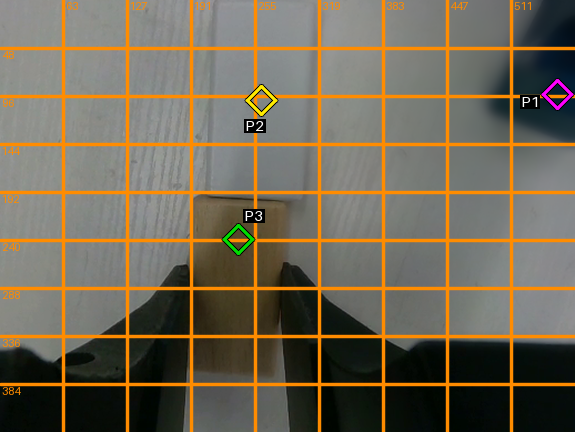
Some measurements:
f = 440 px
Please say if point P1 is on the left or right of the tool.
right
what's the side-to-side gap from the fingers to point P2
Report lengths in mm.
7 mm right
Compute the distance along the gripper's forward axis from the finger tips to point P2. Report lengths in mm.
roughly 29 mm
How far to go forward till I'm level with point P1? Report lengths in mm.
roughly 10 mm
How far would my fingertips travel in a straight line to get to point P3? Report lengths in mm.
roughly 18 mm
